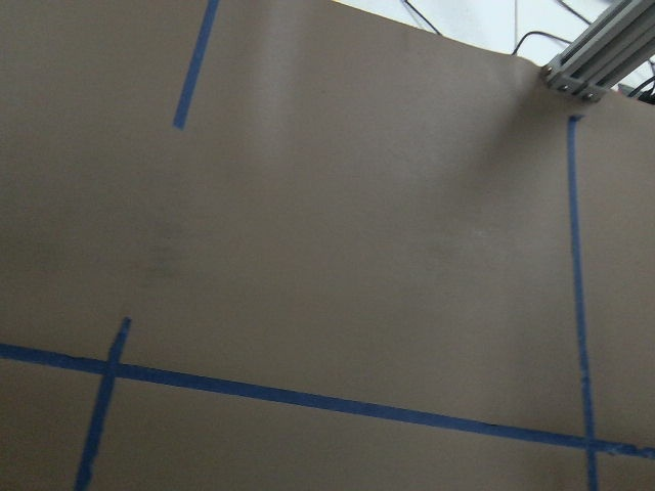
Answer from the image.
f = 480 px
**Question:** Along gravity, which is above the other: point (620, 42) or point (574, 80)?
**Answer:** point (620, 42)

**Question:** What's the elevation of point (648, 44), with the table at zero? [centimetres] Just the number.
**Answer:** 8.9

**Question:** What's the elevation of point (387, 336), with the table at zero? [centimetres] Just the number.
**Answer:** 0.0

